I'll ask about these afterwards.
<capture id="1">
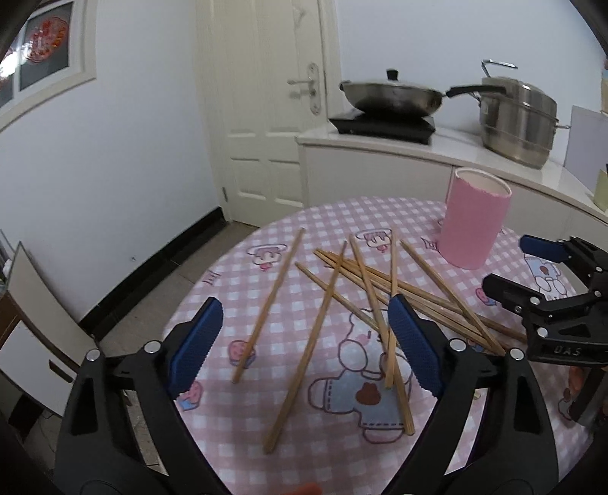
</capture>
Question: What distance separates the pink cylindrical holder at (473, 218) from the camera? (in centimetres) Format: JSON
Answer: {"estimate_cm": 21.7}

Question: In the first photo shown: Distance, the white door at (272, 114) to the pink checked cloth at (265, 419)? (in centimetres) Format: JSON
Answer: {"estimate_cm": 125.5}

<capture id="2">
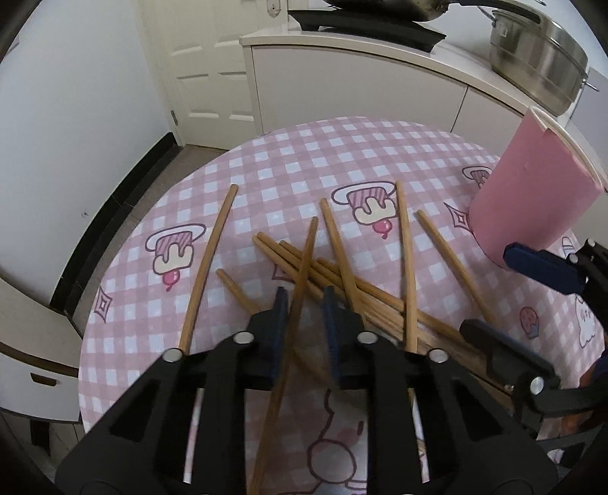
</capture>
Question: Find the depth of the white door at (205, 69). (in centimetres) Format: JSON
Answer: {"estimate_cm": 85.5}

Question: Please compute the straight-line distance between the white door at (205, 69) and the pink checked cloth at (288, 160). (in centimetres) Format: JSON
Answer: {"estimate_cm": 109.6}

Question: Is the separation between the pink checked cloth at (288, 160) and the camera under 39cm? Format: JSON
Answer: {"estimate": true}

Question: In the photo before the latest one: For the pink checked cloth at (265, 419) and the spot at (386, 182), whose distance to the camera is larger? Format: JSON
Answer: {"estimate": "spot at (386, 182)"}

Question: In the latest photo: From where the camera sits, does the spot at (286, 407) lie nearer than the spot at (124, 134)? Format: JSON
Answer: {"estimate": true}

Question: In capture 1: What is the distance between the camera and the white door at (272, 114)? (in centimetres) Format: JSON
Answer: {"estimate_cm": 111.5}

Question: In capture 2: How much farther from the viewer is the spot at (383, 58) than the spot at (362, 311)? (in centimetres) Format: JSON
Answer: {"estimate_cm": 14.6}

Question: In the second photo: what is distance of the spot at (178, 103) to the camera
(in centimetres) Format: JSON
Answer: {"estimate_cm": 107.9}

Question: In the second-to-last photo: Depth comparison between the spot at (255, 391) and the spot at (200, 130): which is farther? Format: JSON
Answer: {"estimate": "spot at (200, 130)"}

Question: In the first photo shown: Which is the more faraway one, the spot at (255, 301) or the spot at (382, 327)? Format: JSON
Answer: {"estimate": "spot at (255, 301)"}

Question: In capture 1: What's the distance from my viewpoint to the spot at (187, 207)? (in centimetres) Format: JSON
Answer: {"estimate_cm": 148.0}

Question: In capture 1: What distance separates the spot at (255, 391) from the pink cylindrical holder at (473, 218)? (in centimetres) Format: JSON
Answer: {"estimate_cm": 28.0}

